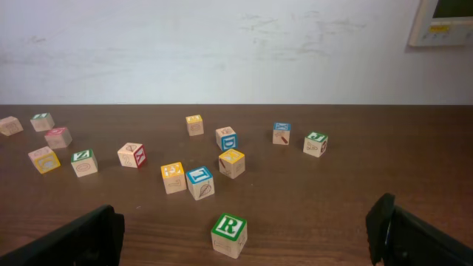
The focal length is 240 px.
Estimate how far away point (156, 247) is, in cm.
27.3
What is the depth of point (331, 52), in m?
0.546
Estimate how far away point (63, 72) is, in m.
0.623
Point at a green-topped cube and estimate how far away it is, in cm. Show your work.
Location: (229, 233)
Edge pixels: (220, 252), (237, 217)
Apparent span = sqrt((237 - 220)**2 + (252 - 217)**2) = 39 px
Physical span ~ 4.2 cm
Depth = focal length * physical span / apparent span = 240 * 4.2 / 39 = 25.8 cm
